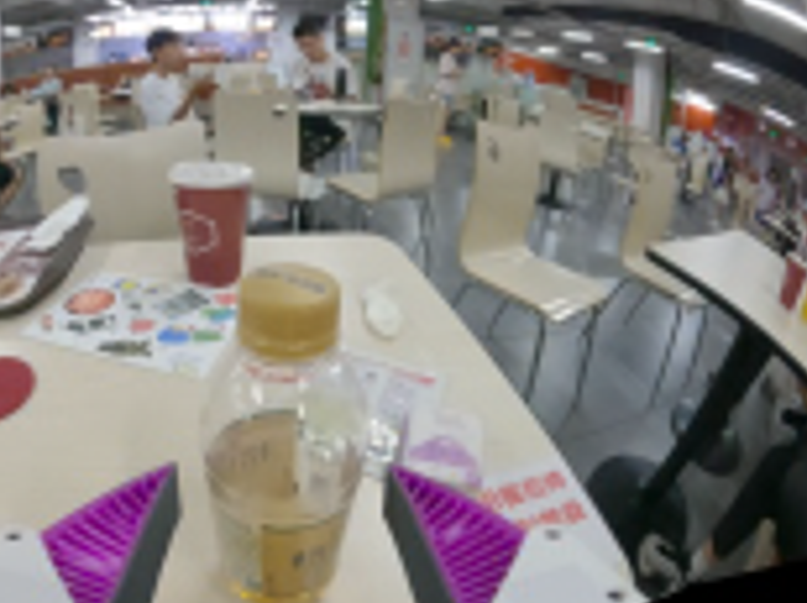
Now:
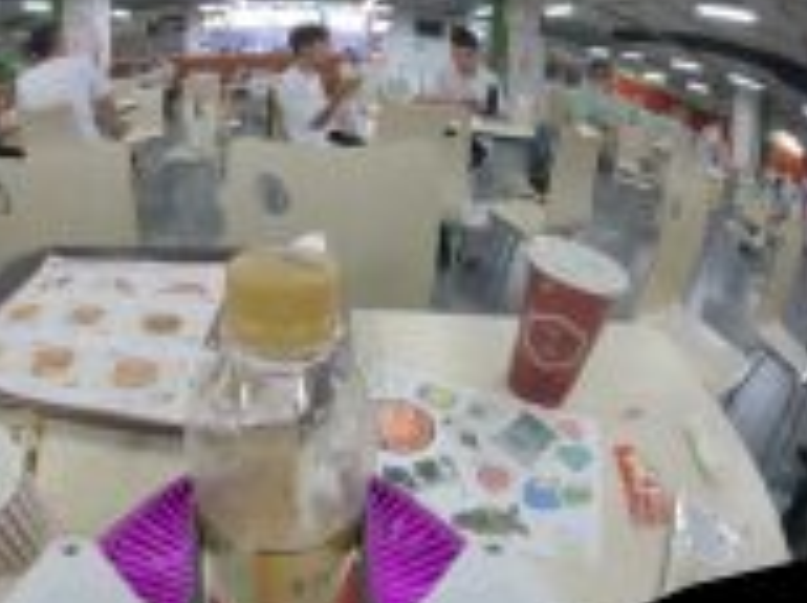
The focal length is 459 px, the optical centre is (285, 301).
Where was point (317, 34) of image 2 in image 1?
[166, 38]
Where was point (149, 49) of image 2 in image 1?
[39, 64]
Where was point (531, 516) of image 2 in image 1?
[159, 346]
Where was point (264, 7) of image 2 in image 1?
[150, 14]
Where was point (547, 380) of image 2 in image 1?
[202, 263]
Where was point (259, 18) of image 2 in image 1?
[145, 25]
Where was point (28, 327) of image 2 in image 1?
out of view
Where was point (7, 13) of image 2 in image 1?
out of view
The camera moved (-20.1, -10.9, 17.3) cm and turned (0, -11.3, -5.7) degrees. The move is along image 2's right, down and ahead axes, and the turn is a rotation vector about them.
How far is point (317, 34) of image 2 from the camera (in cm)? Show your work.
Match in image 1: (166, 38)
Lens distortion: too large to triangulate
Depth by eye ~ 213.9 cm
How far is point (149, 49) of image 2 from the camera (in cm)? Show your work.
Match in image 1: (39, 64)
Lens distortion: too large to triangulate
Depth by eye ~ 672.8 cm
